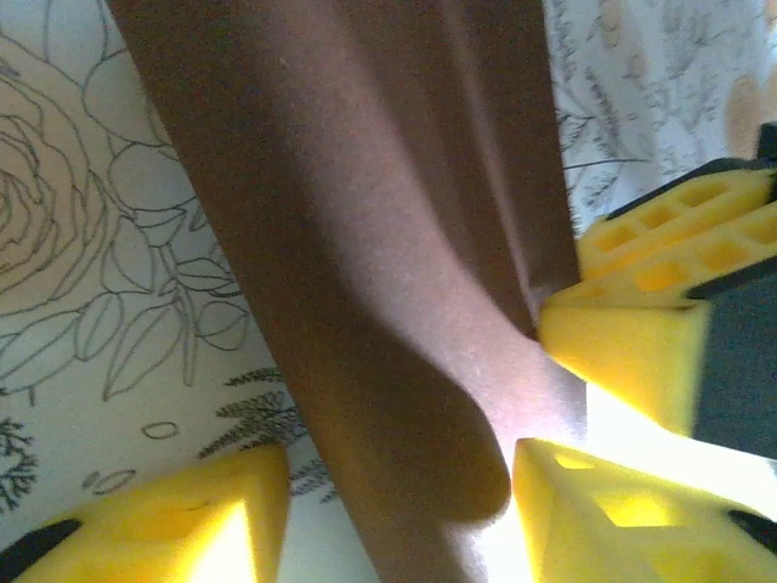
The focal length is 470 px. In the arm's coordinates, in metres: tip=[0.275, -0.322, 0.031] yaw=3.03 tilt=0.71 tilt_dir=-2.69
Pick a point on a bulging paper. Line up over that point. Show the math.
Bulging paper: at (364, 242)
Spot straight below the gripper: (370, 446)
Error right in the picture ≈ -0.003 m
Error up in the picture ≈ 0.044 m
Picture right, in the arm's axes = (cos(yaw), sin(yaw)) = (cos(3.03), sin(3.03)) = (-0.994, 0.111)
Picture up, in the arm's axes = (-sin(yaw), cos(yaw)) = (-0.111, -0.994)
Move = error right × picture right + error up × picture up = -0.003 × (-0.994, 0.111) + 0.044 × (-0.111, -0.994) = (-0.002, -0.044) m
Target = tip + move = (0.275, -0.322) + (-0.002, -0.044) = (0.273, -0.366) m
Length of the move = √((-0.002)² + (-0.044)²) = 0.044 m
Lined up already (within 0.02 m)? 0.044 ≥ 0.02, so no
